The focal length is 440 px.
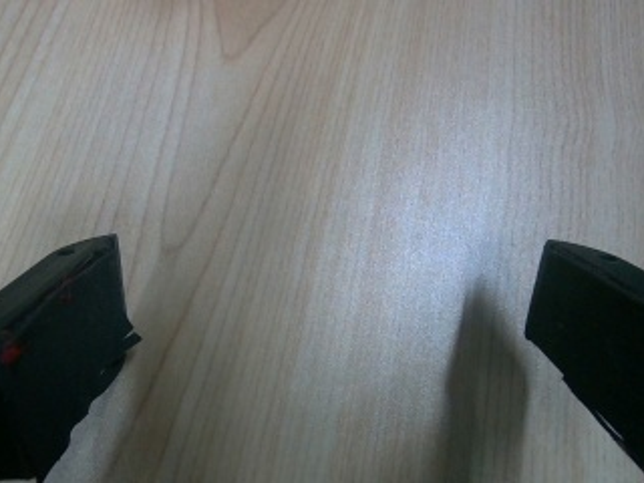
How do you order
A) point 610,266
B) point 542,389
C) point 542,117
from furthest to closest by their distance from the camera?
point 542,117 > point 542,389 > point 610,266

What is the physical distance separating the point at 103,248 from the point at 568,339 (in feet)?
0.284

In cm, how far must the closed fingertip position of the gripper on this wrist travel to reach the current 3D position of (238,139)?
4.1

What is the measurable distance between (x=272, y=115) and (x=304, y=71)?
0.056 ft

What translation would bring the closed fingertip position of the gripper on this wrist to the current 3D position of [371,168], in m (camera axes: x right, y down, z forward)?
(0.013, -0.027, 0.002)

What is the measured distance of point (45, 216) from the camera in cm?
10.3

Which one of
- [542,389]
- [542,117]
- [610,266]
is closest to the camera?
[610,266]

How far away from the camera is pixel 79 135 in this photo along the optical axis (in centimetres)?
11.1

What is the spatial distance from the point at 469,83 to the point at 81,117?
0.108 m

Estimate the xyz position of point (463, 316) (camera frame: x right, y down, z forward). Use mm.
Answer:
(33, 18, 107)

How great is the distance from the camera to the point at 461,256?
4.39 inches

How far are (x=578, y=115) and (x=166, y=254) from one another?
0.119 meters

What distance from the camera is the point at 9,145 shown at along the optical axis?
0.354 feet

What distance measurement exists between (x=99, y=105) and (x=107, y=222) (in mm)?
34

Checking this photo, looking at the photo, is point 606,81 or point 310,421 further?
point 606,81

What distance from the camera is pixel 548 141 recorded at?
0.124 metres

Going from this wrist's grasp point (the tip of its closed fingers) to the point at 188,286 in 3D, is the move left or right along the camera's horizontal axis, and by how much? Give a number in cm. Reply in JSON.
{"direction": "left", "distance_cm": 3.2}

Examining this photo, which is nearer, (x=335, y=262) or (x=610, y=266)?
(x=610, y=266)

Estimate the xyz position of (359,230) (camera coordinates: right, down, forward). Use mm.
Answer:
(9, -3, 111)

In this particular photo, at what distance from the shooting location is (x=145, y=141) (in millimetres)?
112

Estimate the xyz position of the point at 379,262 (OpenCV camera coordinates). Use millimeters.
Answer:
(14, 5, 109)

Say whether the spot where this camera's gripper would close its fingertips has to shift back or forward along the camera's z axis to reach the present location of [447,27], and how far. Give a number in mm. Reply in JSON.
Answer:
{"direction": "forward", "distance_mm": 20}

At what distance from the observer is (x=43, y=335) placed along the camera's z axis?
0.061 meters

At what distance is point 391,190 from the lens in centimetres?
11.5

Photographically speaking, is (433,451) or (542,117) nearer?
(433,451)

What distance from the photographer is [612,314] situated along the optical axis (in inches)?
2.87

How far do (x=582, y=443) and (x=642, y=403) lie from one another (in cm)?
3.9
